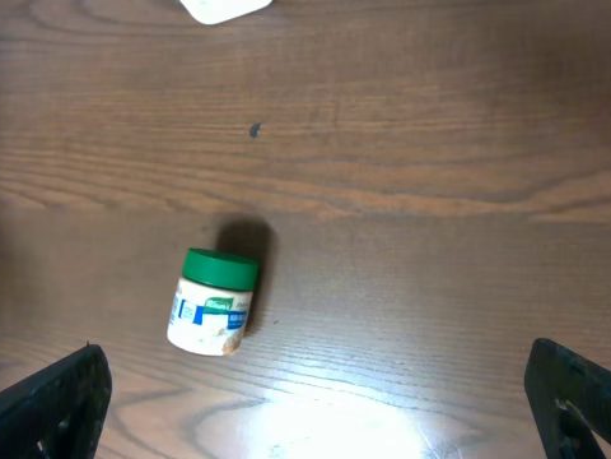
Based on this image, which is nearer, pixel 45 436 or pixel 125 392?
pixel 45 436

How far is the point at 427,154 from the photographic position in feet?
1.21

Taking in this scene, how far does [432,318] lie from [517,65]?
9.03 inches

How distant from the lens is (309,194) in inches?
15.62

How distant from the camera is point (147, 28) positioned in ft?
1.53

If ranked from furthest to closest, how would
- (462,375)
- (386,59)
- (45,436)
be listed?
1. (386,59)
2. (462,375)
3. (45,436)

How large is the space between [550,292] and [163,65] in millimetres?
442

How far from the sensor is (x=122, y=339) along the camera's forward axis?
1.466 feet

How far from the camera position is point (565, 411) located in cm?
7.8

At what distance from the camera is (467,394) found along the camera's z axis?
34.5cm

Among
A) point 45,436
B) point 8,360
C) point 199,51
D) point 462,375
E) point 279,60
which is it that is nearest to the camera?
point 45,436

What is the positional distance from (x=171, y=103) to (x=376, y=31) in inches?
8.94

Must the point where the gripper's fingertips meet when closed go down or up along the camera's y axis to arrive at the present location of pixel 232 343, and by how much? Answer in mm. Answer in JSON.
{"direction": "down", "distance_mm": 66}

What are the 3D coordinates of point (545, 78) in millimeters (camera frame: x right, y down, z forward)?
(203, -127, 343)

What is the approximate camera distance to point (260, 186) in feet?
1.35

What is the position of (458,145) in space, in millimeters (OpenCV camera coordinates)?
(135, -73, 360)

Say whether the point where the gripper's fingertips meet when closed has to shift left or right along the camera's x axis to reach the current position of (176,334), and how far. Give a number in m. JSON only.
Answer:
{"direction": "left", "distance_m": 0.111}

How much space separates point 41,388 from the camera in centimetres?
7.5

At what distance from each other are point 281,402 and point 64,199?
0.34 m

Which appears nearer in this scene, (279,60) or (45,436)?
(45,436)

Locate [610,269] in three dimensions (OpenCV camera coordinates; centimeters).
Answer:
(24.1, 3.2, 32.1)

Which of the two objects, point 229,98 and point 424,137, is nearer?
point 424,137

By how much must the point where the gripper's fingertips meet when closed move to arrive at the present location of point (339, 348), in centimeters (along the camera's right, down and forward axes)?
(3.0, 7.5, 28.4)

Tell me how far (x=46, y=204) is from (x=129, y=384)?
23.3 cm

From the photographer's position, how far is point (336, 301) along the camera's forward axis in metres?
0.38

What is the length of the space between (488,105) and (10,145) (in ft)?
1.80

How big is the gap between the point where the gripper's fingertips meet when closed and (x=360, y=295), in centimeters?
28.7
